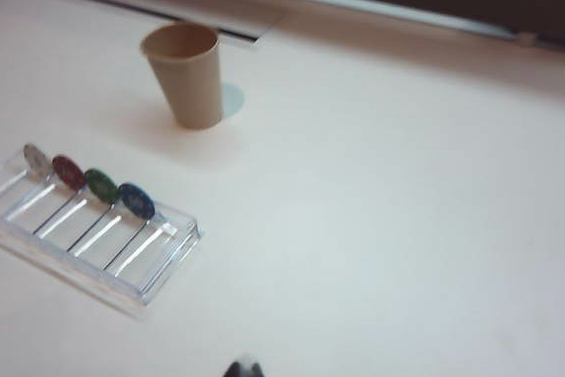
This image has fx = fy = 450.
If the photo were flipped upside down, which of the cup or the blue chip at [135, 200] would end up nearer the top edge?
the blue chip
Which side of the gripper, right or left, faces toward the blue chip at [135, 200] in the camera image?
left
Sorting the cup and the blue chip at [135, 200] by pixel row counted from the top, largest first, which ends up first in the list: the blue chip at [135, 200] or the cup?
the blue chip
